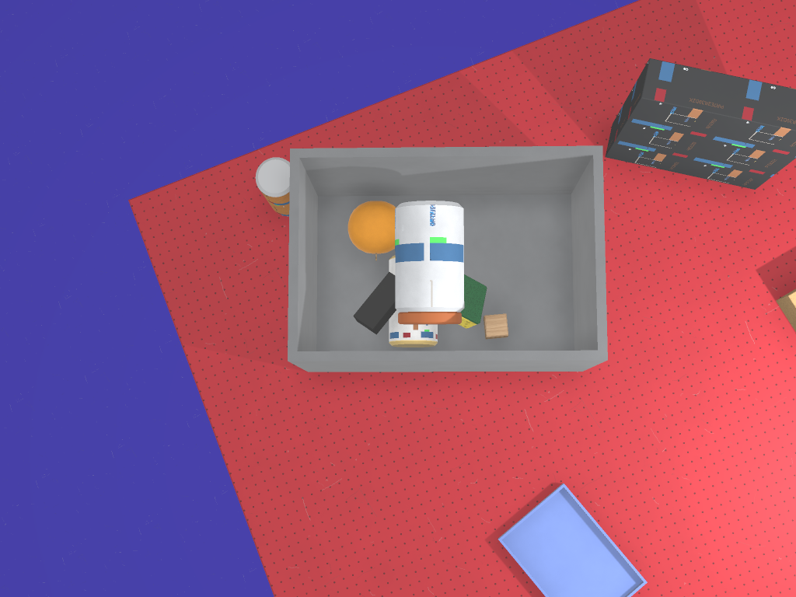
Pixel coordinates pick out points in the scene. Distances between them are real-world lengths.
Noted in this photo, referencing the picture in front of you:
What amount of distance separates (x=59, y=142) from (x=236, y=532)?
973mm

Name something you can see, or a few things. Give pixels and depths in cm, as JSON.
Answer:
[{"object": "box", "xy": [706, 125], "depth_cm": 133.4}, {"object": "jar", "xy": [429, 262], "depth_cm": 135.3}]

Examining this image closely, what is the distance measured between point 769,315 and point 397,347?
516 mm

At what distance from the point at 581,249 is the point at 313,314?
14.52 inches

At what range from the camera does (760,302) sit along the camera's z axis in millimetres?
1532

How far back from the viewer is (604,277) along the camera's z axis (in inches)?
52.04

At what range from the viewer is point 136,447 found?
2443 mm

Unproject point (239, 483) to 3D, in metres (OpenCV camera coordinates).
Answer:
(-0.217, 0.255, 1.523)

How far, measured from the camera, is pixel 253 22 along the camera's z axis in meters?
2.557

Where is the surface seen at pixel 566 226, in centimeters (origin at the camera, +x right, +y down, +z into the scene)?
(23.6, -10.1, 155.1)

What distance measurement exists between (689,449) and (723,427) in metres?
0.055

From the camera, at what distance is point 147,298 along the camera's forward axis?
2.484m

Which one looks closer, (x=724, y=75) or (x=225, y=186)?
(x=724, y=75)

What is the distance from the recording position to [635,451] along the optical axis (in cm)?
151.2

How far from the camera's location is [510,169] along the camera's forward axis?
141.0 centimetres

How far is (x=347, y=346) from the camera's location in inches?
60.60

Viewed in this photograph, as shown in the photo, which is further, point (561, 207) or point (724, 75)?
point (561, 207)
